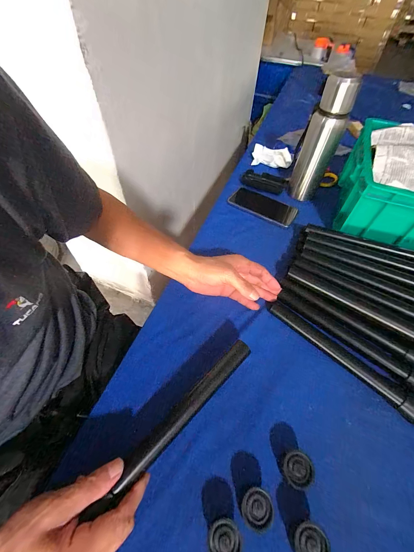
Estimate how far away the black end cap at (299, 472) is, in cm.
28.6
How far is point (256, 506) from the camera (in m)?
0.25
